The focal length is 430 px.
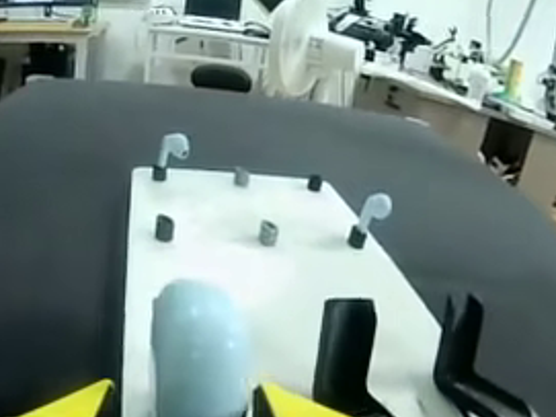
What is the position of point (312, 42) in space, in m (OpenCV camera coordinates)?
(0.114, -0.467, 1.165)

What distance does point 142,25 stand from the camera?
7.652 ft

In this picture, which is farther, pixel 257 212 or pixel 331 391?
pixel 257 212

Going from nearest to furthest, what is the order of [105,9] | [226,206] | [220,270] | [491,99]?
[220,270] → [226,206] → [491,99] → [105,9]

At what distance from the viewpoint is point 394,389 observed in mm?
166

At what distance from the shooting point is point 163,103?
528 mm

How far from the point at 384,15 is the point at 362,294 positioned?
279.2 centimetres

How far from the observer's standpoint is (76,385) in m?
0.137

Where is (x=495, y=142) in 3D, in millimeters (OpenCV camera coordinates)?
(1069, -314, 1892)

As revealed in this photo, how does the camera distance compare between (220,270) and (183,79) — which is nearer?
(220,270)

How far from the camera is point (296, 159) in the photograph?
41.9cm

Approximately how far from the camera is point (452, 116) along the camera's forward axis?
5.141 ft

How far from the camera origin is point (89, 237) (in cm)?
22.6

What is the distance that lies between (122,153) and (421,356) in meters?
0.283

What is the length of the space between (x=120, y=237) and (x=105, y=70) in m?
2.484

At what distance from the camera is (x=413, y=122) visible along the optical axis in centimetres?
74.5

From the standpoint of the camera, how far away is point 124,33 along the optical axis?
232.1 centimetres

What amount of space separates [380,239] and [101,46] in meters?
2.466

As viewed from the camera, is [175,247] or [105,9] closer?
[175,247]

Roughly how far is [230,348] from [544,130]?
198.3 centimetres

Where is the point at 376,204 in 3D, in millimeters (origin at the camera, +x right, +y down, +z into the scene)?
(61, -3, 264)

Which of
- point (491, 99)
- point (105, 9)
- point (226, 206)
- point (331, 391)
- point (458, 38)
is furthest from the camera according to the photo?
point (458, 38)

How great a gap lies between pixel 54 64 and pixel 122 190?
6.427 feet
